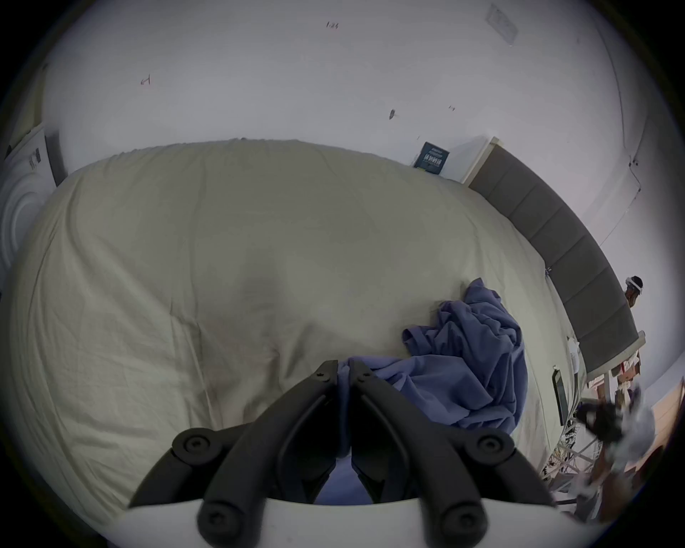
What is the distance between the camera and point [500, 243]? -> 55.4 cm
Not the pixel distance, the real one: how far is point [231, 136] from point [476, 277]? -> 90.1 cm
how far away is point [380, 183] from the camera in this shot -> 53.5 cm
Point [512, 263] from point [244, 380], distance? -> 74.7 cm
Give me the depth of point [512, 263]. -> 50.8 cm
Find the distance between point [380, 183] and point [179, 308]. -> 54.9 cm
